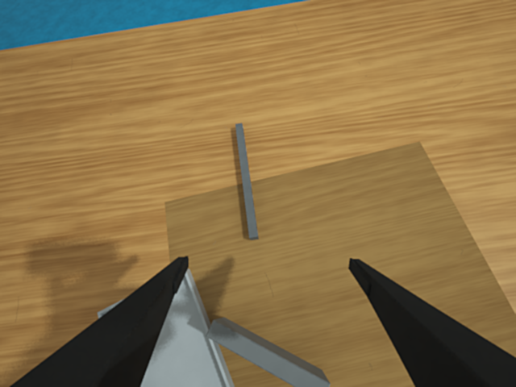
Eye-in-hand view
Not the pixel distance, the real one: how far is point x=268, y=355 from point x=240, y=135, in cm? 22.3 centimetres
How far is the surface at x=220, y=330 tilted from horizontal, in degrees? 1 degree
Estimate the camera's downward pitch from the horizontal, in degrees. 67 degrees
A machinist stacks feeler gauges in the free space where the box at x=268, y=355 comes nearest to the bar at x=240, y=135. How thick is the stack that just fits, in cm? 7.6 centimetres
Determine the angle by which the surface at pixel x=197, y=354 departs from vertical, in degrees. 90 degrees
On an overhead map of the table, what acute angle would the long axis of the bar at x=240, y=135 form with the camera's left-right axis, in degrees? 82 degrees
